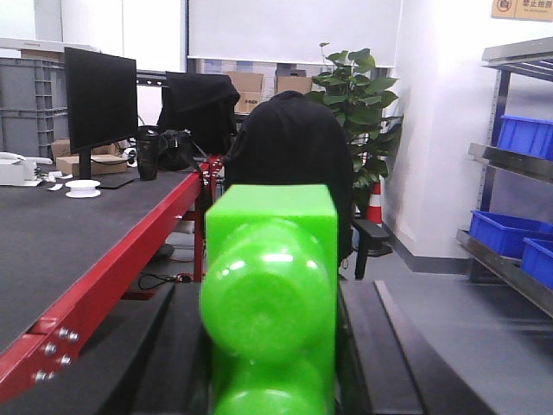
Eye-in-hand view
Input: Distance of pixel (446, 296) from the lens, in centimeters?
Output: It's 251.0 cm away.
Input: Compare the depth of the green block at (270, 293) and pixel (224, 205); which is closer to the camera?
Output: the green block at (270, 293)
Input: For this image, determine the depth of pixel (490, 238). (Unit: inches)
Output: It's about 91.2 in away.
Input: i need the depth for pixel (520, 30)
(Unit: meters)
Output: 2.483 m, roughly.
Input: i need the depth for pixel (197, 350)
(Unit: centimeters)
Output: About 8.8 cm from the camera.
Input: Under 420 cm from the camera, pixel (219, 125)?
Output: Yes.
